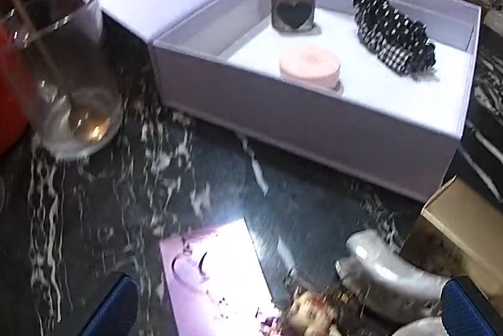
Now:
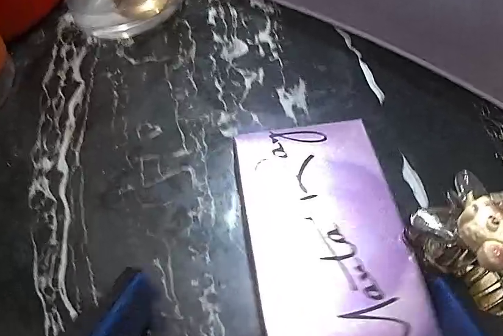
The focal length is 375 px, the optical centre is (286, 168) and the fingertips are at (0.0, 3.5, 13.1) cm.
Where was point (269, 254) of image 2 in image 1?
[183, 317]
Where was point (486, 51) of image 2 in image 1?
[346, 140]
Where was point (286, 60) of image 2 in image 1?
[197, 168]
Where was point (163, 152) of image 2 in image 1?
[116, 248]
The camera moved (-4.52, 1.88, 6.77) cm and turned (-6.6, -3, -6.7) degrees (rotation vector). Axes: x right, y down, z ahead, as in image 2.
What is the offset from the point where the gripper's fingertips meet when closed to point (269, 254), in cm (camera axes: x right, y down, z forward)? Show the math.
Same point in image 1: (183, 317)
Lens distortion: too large to triangulate
Estimated depth ≈ 10.9 cm
Right of the camera = (x - centre x) · depth / focal length = (269 - 286) · 10.9 / 375 = -0.5 cm
Down from the camera = (y - centre y) · depth / focal length = (254 - 168) · 10.9 / 375 = 2.5 cm
From the fingertips = (right, down, depth) - fingertips = (-0.5, 2.5, 10.9) - (0.0, 3.5, 13.1) = (-0.5, -1.0, -2.2) cm
If I closed now, would that point be between the fingertips? maybe
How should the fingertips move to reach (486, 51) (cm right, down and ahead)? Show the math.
Same point in image 1: (346, 140)
Lens distortion: too large to triangulate
Estimated depth ≈ 15.7 cm
Right of the camera ≈ 9.7 cm
Down from the camera ≈ -5.7 cm
From the fingertips = (right, down, depth) - fingertips = (9.7, -5.7, 15.7) - (0.0, 3.5, 13.1) = (9.7, -9.2, 2.6) cm
If I closed now, would that point be between the fingertips? no
